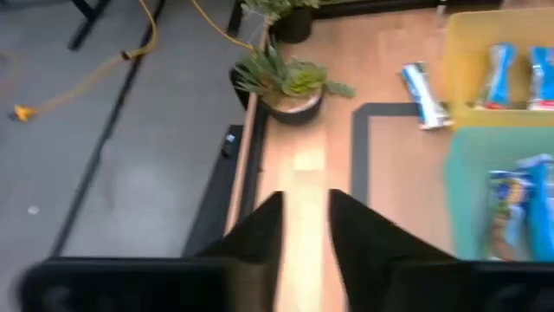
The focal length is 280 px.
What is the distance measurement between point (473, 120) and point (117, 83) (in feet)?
7.700

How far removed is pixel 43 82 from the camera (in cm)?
230.9

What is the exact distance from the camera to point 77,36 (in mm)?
2531

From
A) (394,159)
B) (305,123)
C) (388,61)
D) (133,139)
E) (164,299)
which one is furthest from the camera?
(133,139)

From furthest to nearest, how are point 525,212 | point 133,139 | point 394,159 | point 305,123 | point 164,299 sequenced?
1. point 133,139
2. point 305,123
3. point 394,159
4. point 525,212
5. point 164,299

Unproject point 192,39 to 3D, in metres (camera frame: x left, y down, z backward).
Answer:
(0.676, -0.931, -2.171)

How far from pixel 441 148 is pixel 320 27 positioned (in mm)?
345

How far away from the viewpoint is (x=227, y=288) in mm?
41

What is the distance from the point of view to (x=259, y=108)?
47.9 centimetres

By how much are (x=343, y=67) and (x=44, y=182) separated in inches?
81.29

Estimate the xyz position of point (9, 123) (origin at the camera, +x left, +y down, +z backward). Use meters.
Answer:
(2.073, -0.273, -2.127)

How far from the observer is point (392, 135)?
42.8 centimetres

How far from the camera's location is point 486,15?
0.416m

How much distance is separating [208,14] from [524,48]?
2325 millimetres

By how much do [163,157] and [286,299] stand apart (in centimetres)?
148.8

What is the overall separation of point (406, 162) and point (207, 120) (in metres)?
1.477

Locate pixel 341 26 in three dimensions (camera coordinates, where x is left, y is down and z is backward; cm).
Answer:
(-12.6, -27.0, -56.8)

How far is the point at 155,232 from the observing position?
4.661 feet

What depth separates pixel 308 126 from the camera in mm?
465

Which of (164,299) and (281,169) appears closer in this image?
(164,299)

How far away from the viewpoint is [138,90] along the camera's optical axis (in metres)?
2.004

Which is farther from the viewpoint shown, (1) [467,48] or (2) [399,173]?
(1) [467,48]

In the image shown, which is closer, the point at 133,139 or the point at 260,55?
the point at 260,55
